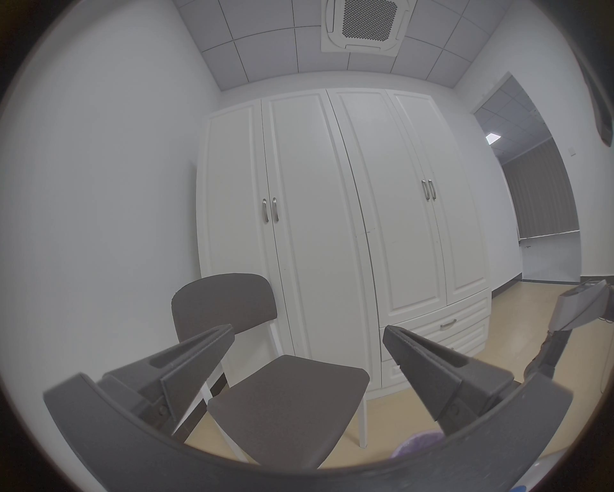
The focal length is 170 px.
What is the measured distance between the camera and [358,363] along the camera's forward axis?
0.668 m

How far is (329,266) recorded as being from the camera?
704mm

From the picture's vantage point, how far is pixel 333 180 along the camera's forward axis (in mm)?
730

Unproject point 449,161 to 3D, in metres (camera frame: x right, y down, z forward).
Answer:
(0.841, -0.501, 0.719)

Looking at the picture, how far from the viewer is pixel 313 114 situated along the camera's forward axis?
0.760 metres

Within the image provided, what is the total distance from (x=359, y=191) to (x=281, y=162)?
0.394m

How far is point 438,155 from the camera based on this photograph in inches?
28.49

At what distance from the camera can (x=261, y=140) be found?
2.483ft

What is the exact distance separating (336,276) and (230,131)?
0.968 meters

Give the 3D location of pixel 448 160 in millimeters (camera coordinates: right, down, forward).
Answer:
(838, -507, 719)

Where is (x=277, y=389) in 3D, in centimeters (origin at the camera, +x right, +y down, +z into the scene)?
(-8.8, 42.6, 39.4)

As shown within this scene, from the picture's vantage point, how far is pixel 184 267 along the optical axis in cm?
87.4

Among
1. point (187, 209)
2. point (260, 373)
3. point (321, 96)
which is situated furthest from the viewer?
point (187, 209)

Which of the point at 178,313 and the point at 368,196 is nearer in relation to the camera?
the point at 178,313

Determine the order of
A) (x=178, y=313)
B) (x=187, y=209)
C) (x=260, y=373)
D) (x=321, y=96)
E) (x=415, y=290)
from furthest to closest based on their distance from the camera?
(x=187, y=209) → (x=321, y=96) → (x=415, y=290) → (x=260, y=373) → (x=178, y=313)

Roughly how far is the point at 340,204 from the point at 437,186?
56.0 cm

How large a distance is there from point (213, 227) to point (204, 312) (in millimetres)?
442

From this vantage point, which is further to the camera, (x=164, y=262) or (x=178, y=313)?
(x=164, y=262)

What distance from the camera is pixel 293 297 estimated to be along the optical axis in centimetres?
69.9

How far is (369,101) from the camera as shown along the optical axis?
2.489 ft

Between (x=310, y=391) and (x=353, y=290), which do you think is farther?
(x=353, y=290)

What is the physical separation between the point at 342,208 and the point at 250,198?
1.394ft

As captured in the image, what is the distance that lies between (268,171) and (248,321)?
0.654m
